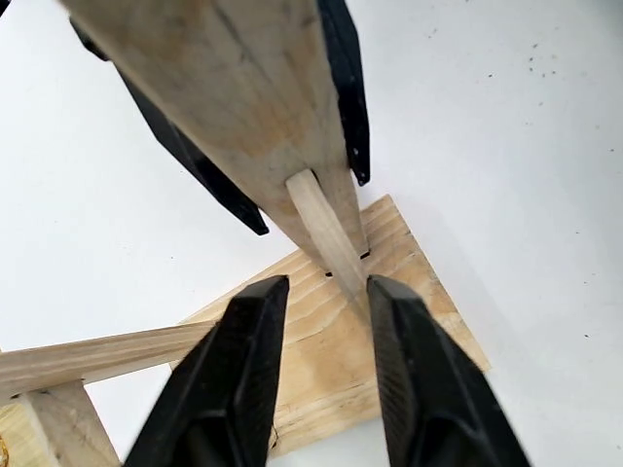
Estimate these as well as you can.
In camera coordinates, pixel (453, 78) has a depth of 217 mm.
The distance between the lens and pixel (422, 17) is 222 mm.
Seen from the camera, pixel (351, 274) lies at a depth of 99 mm.
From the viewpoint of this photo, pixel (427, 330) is 67 mm away.
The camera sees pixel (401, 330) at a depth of 67 mm.
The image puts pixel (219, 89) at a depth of 63 mm.
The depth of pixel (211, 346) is 64 mm.
